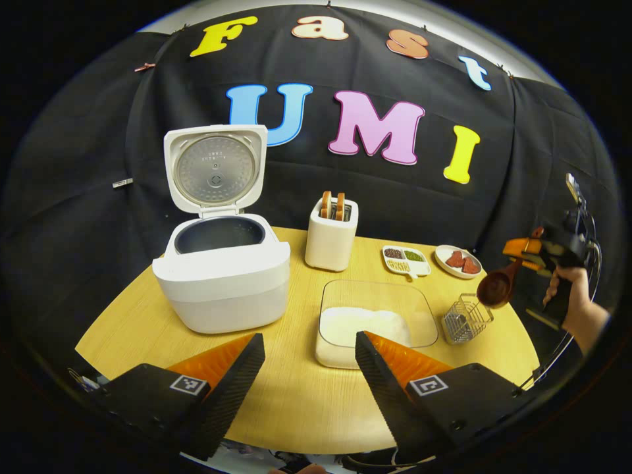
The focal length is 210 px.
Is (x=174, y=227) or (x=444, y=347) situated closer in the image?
(x=444, y=347)

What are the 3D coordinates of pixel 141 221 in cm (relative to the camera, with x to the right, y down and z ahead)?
(-80.6, -8.9, 73.0)

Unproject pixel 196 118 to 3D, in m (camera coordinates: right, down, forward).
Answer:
(-0.471, -0.544, 0.617)

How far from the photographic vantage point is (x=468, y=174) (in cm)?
69.9

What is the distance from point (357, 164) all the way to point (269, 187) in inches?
13.63

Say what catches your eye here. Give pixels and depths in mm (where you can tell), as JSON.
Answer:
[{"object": "wooden spoon", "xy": [497, 286]}, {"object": "white toaster", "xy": [332, 234], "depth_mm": 519}, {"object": "wire chopstick holder", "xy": [467, 320]}, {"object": "white rice cooker", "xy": [221, 280], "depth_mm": 267}]

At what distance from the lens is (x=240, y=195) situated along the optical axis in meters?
0.51

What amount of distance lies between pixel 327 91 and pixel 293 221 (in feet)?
1.97

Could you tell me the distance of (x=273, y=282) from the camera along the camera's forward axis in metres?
0.31

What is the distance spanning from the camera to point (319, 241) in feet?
1.78

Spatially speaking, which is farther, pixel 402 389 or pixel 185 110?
pixel 185 110

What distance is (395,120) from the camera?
0.63m

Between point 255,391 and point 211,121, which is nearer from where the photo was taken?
point 255,391

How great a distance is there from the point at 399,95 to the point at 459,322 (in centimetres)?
84.4

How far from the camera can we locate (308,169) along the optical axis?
74.7 centimetres

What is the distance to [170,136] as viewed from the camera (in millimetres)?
324

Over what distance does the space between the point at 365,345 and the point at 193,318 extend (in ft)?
0.99

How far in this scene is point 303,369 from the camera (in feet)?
0.98
